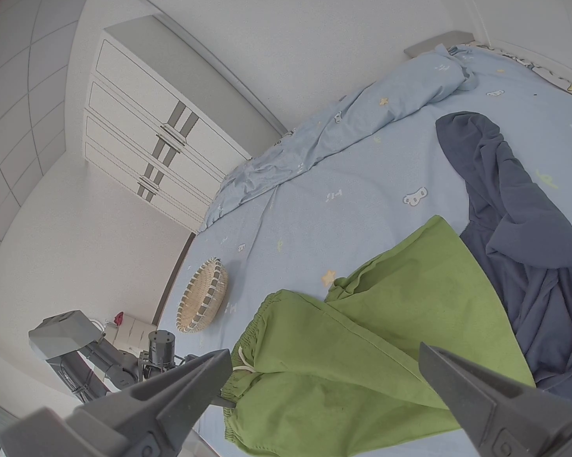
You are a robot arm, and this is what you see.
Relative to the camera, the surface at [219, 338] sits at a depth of 53 cm.
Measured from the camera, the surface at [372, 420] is 17 cm away.
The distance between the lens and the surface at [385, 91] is 55 cm.
